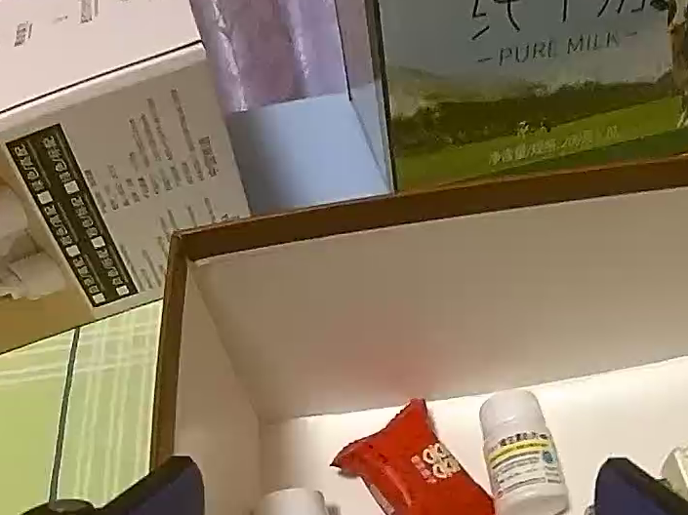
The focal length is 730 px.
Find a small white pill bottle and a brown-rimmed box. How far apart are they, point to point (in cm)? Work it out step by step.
Small white pill bottle: at (523, 468), depth ≈ 26.3 cm
Brown-rimmed box: at (518, 307), depth ≈ 26.9 cm
Gap across the image ≈ 6.0 cm
Depth gap = 26.9 - 26.3 = 0.6 cm
Distance = sqrt(gap across the image^2 + depth gap^2) = sqrt(6.0^2 + 0.6^2) = 6.0 cm
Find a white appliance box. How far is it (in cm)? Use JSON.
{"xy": [50, 171], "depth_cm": 28.3}
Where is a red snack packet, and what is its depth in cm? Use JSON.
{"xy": [421, 497], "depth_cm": 26.5}
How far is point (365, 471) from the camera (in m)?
0.275
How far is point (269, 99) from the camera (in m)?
1.397
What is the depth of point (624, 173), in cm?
23.0
